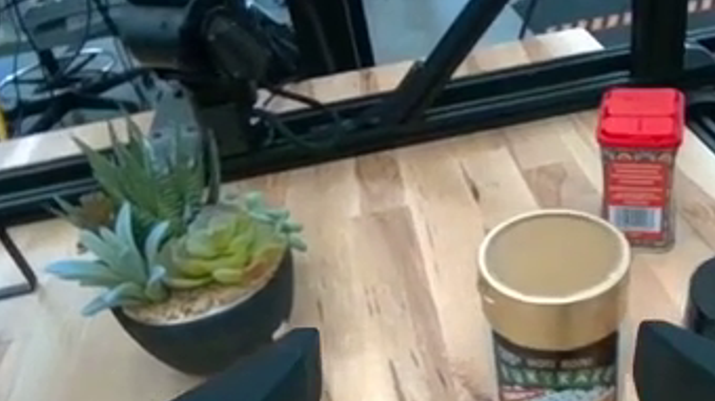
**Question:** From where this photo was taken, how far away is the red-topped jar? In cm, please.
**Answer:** Somewhere near 40 centimetres.

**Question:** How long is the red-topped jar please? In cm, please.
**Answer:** I'd guess 10 centimetres.

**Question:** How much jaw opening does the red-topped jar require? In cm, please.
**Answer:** My estimate is 4 centimetres.

